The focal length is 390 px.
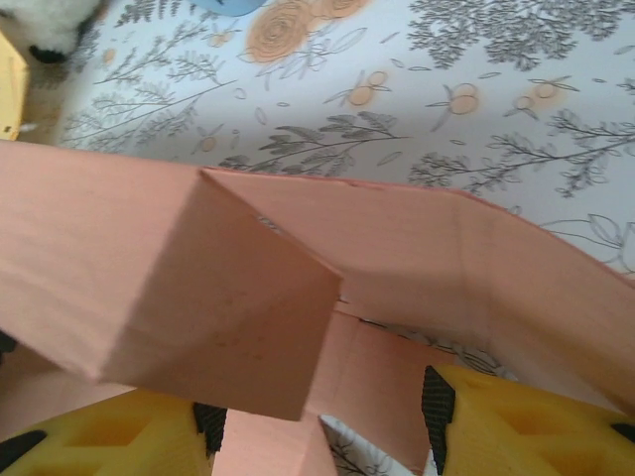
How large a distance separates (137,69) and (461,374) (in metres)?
0.29

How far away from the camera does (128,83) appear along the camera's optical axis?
26.9cm

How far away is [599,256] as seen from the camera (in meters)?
0.12

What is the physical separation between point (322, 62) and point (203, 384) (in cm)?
17.6

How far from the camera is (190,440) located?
0.07 metres

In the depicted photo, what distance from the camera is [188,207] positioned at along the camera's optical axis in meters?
0.07

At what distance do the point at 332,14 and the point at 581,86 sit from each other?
0.13 m

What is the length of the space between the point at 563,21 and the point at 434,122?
0.06m

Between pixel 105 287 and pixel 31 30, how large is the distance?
0.33 metres

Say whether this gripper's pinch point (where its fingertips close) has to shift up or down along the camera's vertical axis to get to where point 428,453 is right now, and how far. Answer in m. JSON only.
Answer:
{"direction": "down", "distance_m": 0.036}

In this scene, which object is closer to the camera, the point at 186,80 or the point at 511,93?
the point at 511,93

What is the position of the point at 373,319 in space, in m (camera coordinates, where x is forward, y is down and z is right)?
(0.146, 0.031, 0.020)

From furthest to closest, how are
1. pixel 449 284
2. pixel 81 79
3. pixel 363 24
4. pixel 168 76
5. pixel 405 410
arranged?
pixel 81 79 > pixel 168 76 > pixel 363 24 > pixel 405 410 > pixel 449 284

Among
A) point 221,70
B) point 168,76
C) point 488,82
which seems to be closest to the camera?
point 488,82

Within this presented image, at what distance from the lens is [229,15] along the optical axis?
245mm

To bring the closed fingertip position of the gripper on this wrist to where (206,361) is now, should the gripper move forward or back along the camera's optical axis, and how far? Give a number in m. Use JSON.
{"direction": "back", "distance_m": 0.021}

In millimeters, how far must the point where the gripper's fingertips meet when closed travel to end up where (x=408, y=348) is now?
57

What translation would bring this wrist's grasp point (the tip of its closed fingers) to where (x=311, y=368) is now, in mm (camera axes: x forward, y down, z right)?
(8, -1, -4)

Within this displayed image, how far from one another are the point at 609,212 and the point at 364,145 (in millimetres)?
96

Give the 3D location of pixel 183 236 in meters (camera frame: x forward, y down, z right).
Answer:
(0.067, 0.000, -0.024)

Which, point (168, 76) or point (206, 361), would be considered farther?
point (168, 76)

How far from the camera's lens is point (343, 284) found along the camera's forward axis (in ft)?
0.37

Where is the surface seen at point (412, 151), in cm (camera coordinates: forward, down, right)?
(16.4, -3.7, 3.9)

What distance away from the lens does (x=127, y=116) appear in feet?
0.84

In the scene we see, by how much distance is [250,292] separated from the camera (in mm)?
80

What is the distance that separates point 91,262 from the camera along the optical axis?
69 mm

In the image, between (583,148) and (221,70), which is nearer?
(583,148)
